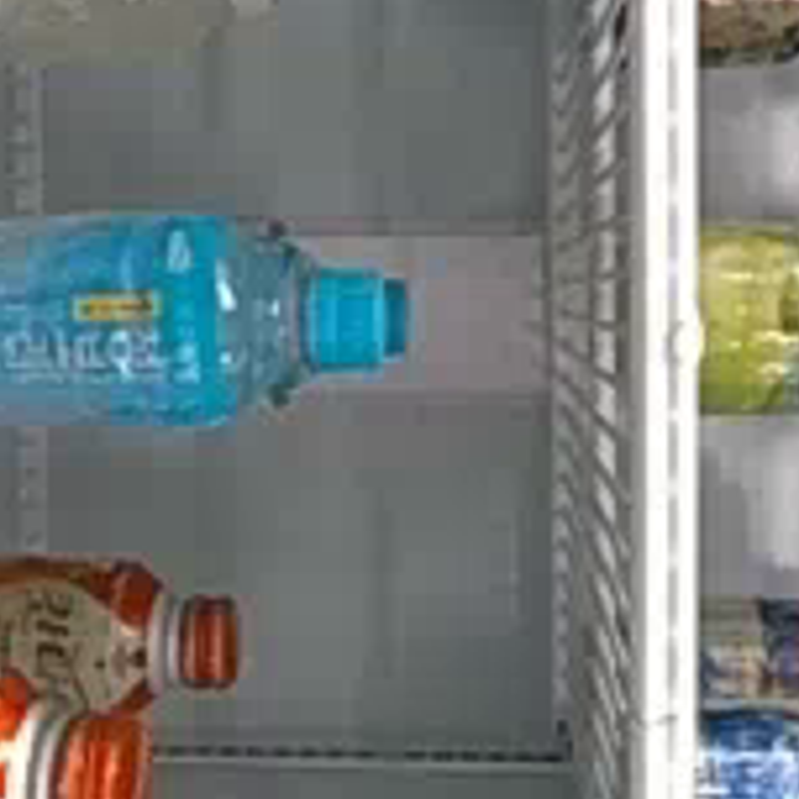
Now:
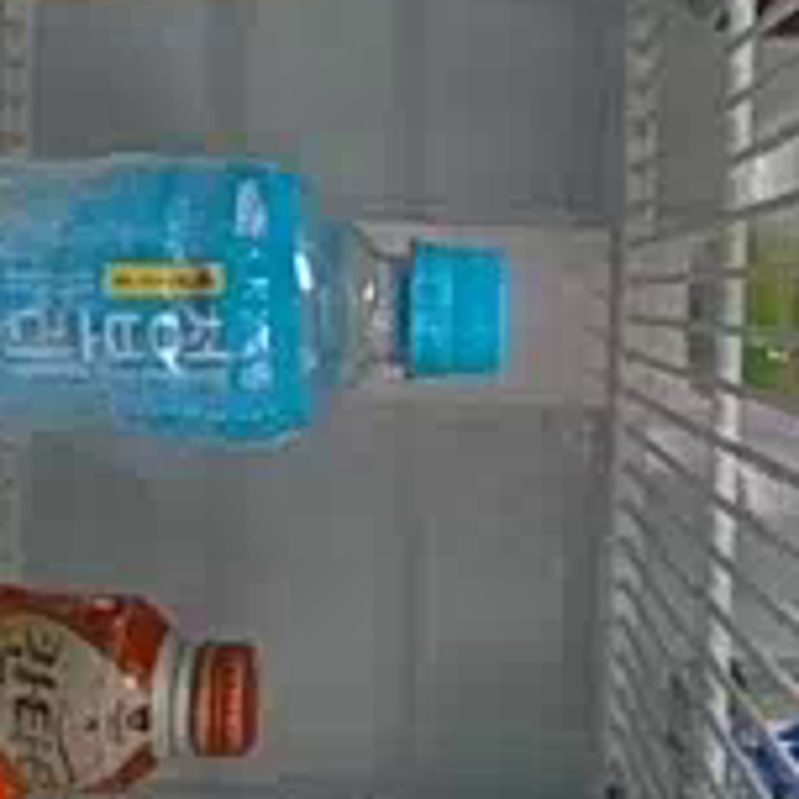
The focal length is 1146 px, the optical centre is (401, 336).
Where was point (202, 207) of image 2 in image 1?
[144, 251]
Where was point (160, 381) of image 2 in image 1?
[118, 383]
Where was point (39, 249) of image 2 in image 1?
[26, 288]
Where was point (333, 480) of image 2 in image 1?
[313, 463]
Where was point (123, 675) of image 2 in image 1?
[124, 624]
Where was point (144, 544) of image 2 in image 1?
[153, 523]
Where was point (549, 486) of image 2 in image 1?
[501, 461]
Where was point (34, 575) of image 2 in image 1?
[56, 544]
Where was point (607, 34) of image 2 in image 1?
[534, 64]
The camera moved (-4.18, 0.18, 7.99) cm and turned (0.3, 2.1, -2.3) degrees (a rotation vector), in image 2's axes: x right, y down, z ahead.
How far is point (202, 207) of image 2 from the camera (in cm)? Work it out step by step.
In image 1: (144, 251)
Lens distortion: small
Without the rotation = (144, 251) rotated by (-0.3, -2.1, 2.3) degrees = (103, 245)
Parallax in x = 103 - 202 = -99 px
Pixels from centre = 103 - 401 = -298 px
Depth = (focal length * move right - pixels from centre * move ahead) / parallax = (1146 * (-4.18) - (-298) * 7.99) / (-99) = (-4790.28 - (-2381.02)) / (-99) = -2409.26 / (-99) = 24.3 cm
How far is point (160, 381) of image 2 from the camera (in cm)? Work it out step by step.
In image 1: (118, 383)
Lens distortion: small
Without the rotation = (118, 383) rotated by (-0.3, -2.1, 2.3) degrees = (71, 377)
Parallax in x = 71 - 160 = -89 px
Pixels from centre = 71 - 401 = -330 px
Depth = (focal length * move right - pixels from centre * move ahead) / parallax = (1146 * (-4.18) - (-330) * 7.99) / (-89) = (-4790.28 - (-2636.7)) / (-89) = -2153.58 / (-89) = 24.2 cm
